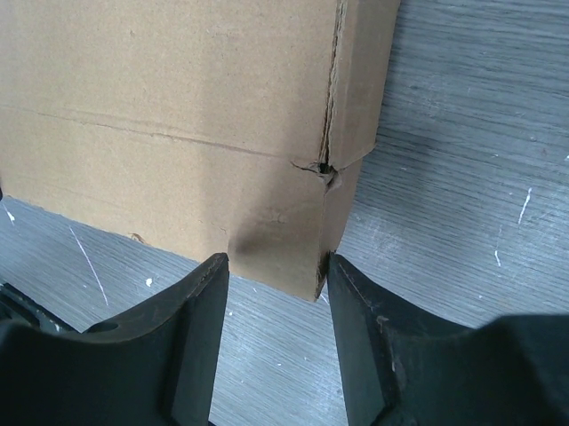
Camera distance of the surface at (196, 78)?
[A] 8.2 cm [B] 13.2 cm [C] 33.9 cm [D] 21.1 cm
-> B
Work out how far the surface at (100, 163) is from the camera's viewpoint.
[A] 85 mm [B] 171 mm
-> B
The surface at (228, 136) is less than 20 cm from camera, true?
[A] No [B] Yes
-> B
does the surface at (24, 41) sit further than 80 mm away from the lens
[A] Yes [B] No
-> A
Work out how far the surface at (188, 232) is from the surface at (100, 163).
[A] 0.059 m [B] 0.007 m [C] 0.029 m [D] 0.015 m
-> A
